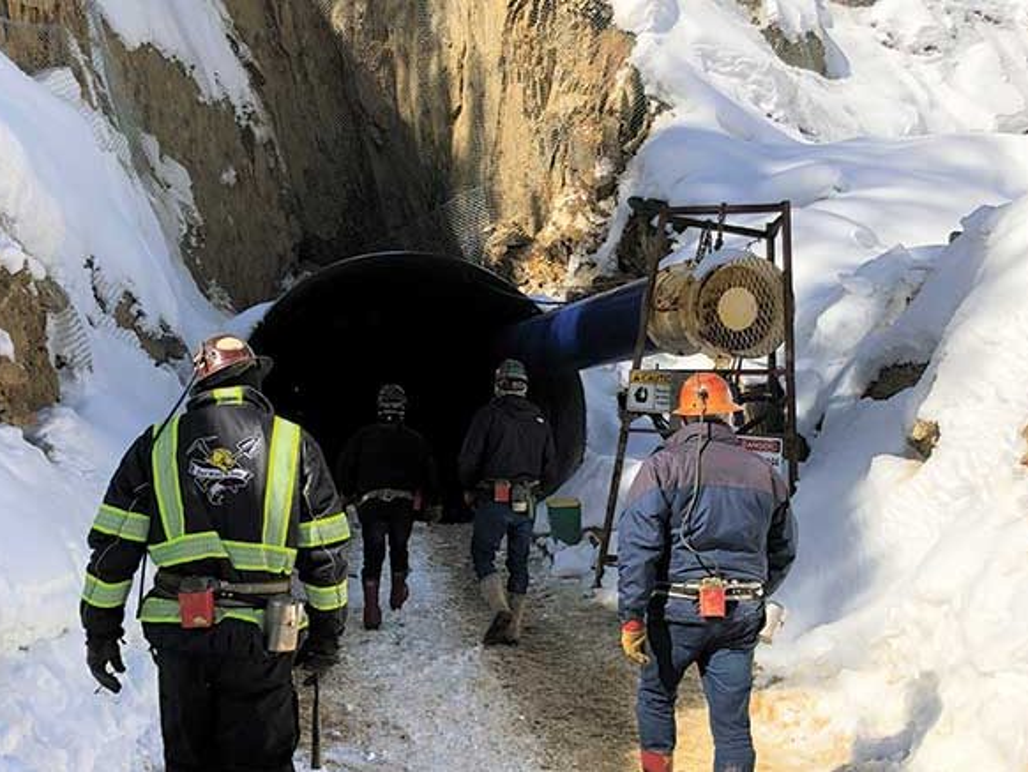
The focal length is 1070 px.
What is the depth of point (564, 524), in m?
9.172
